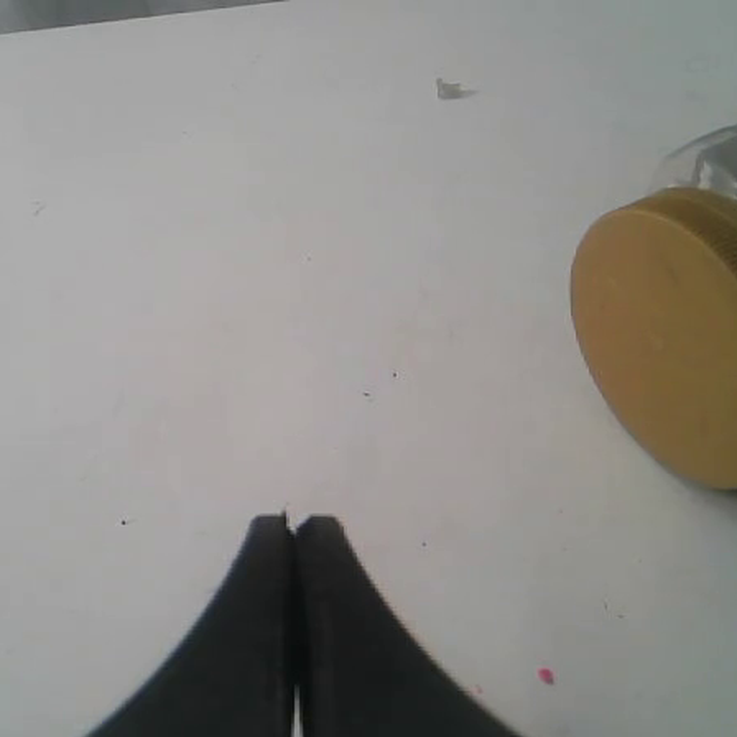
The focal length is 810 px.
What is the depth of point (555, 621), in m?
0.239
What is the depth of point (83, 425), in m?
0.329
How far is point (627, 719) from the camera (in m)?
0.216
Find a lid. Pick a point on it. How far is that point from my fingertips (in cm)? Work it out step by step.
Where the fingertips would meet: pixel (294, 574), depth: about 12.0 cm
Lid: pixel (690, 288), depth: about 22.5 cm
Ahead = object depth - fingertip depth = 22.5 - 12.0 = 10.5 cm
Right of the fingertips: about 11.0 cm
Down from the fingertips: about -5.1 cm
Total distance = sqrt(ahead^2 + right^2 + down^2) = sqrt(10.5^2 + 11.0^2 + (-5.1)^2) = 16.0 cm
